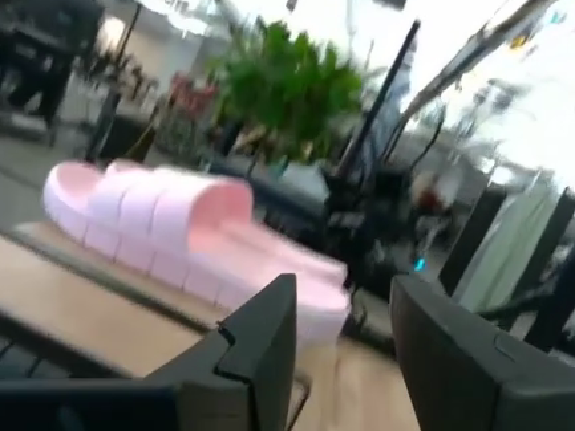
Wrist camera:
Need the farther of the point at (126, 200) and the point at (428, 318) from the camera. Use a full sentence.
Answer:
Checking the point at (126, 200) against the point at (428, 318), the farther from the camera turns out to be the point at (126, 200).
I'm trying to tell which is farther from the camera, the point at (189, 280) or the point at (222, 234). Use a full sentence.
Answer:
As for the point at (189, 280) and the point at (222, 234), the farther away is the point at (222, 234).
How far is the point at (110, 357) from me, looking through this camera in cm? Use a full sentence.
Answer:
The estimated depth of the point at (110, 357) from the camera is 20.0 centimeters.
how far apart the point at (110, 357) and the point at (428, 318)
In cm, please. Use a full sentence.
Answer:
Measured point to point, the point at (110, 357) and the point at (428, 318) are 16.8 centimeters apart.
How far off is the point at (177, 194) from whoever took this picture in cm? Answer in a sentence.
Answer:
The distance from the camera to the point at (177, 194) comes out to 31.7 centimeters.
